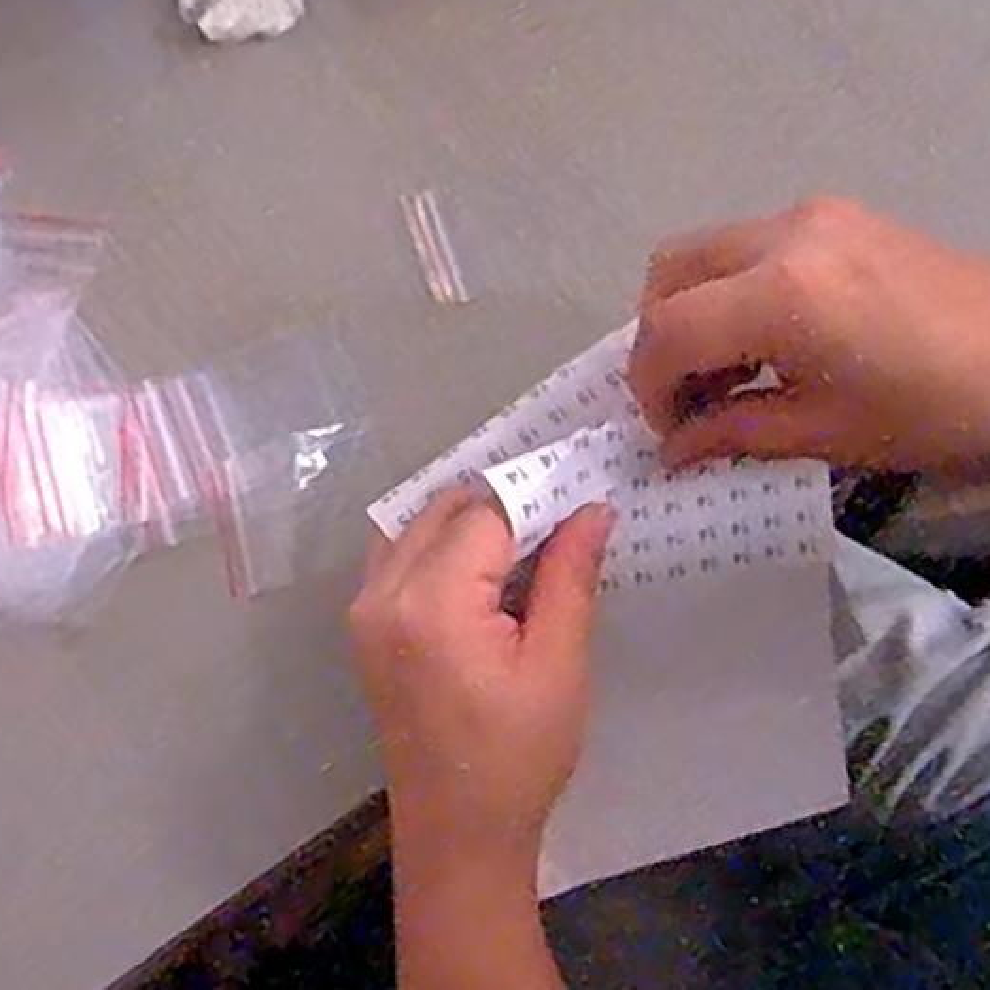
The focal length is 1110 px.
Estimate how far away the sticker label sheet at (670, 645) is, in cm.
37.7
